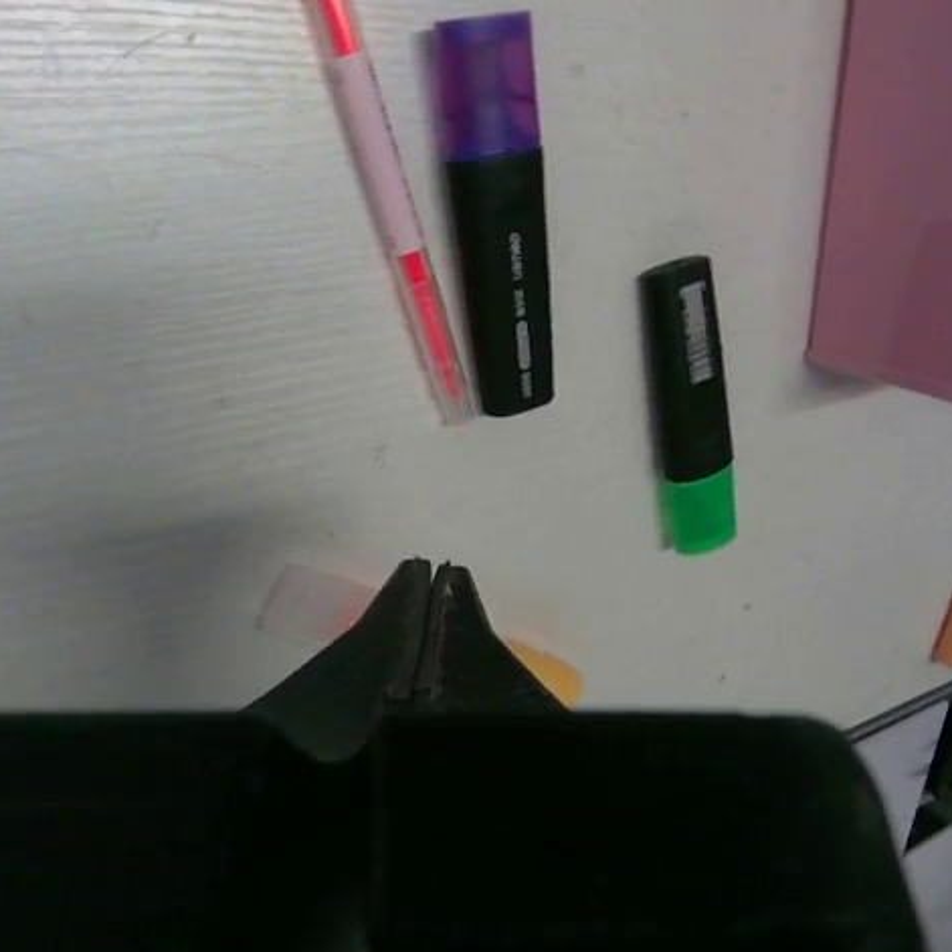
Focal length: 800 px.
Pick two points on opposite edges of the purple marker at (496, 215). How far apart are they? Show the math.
True size ≈ 2.5 cm
Endpoints: (453, 219), (544, 211)
Size in the image = sqrt((544 - 453)^2 + (219 - 211)^2) = 91 px
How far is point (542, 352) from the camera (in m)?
0.233
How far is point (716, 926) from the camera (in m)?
0.028
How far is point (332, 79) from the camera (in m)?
0.192
